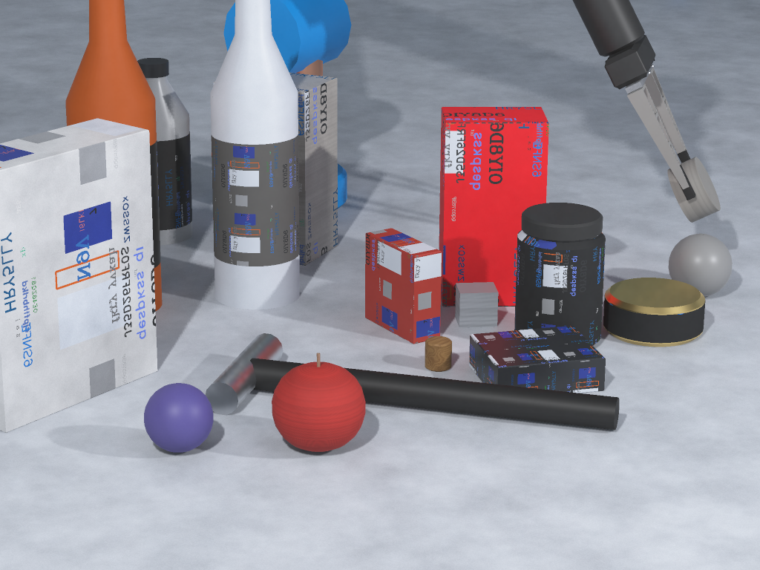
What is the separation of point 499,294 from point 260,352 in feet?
0.882

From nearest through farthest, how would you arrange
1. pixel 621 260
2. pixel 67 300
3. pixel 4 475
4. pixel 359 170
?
1. pixel 4 475
2. pixel 67 300
3. pixel 621 260
4. pixel 359 170

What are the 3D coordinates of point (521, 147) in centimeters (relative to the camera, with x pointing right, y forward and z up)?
(12.2, 165.5, 11.9)

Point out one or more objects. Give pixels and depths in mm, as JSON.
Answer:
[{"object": "jar", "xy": [560, 269], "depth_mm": 1563}, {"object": "cylinder", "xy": [438, 353], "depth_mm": 1549}]

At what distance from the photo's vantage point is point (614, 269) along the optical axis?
180.1cm

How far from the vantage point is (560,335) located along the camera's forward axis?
155.5 cm

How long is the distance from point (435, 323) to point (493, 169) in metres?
0.148

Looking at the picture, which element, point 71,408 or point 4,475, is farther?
point 71,408

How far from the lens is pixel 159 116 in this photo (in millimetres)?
1824

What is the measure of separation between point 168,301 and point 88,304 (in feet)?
0.783

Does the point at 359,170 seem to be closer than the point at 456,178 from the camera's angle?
No

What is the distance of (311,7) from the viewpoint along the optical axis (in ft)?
6.253

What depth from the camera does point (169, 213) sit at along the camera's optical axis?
1855 millimetres

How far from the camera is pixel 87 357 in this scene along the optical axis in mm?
1484

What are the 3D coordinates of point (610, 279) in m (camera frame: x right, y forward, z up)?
(0.213, 1.774, 0.005)

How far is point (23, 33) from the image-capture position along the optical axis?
2.790 metres

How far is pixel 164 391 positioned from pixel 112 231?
0.515 ft

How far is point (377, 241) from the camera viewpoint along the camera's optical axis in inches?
64.27
